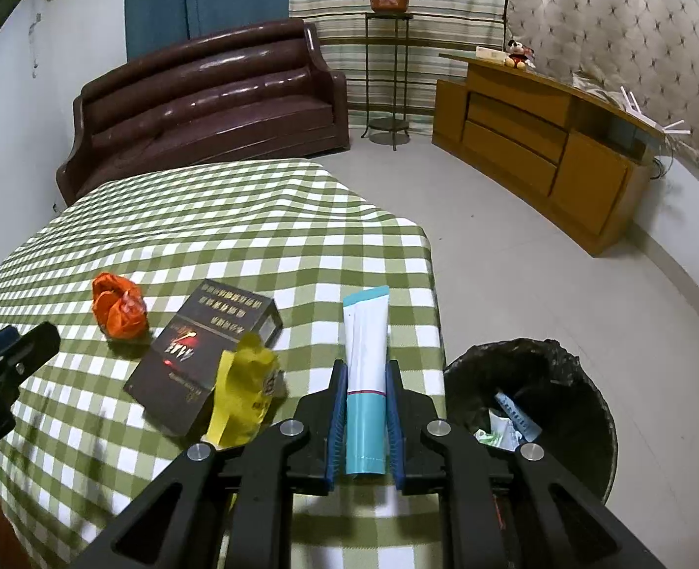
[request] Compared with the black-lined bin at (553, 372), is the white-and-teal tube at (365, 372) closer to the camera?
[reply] Yes
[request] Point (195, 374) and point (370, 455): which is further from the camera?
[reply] Looks like point (195, 374).
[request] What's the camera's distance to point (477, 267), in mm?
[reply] The depth is 1028 millimeters.
